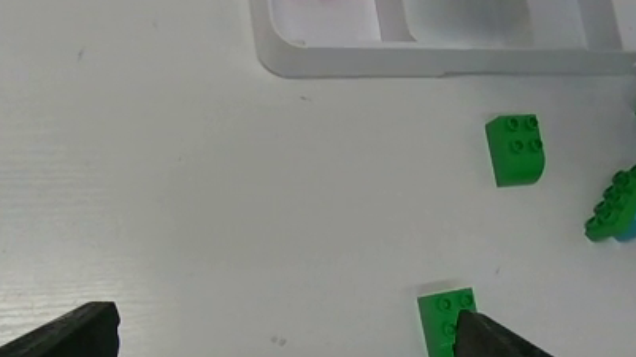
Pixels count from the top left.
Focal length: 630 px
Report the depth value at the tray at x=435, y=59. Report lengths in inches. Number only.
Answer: 16.5
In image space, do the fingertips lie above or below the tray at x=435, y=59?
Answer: below
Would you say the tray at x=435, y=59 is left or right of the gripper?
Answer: right
